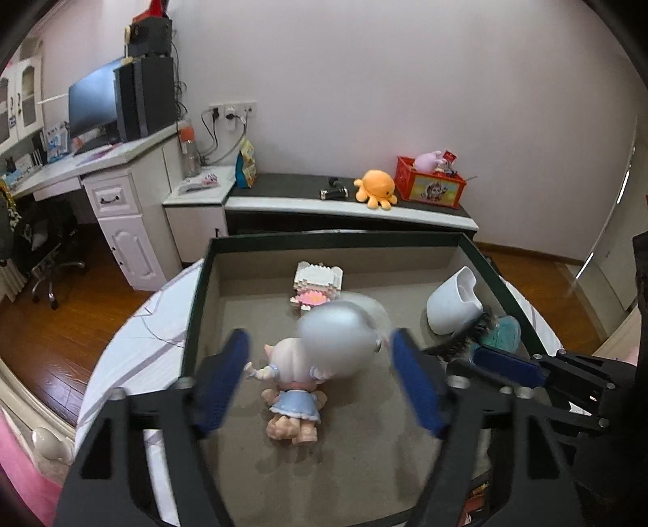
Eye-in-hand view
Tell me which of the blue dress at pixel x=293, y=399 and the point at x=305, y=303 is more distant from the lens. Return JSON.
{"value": "point at x=305, y=303"}
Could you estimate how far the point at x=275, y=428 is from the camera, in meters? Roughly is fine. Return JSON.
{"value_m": 0.13}
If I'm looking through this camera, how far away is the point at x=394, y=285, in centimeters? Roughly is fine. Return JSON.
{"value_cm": 26}
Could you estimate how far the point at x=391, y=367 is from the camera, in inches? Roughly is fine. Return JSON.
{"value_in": 8}
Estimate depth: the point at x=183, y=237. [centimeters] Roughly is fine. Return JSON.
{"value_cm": 106}
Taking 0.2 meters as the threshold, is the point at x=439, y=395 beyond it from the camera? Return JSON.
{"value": false}
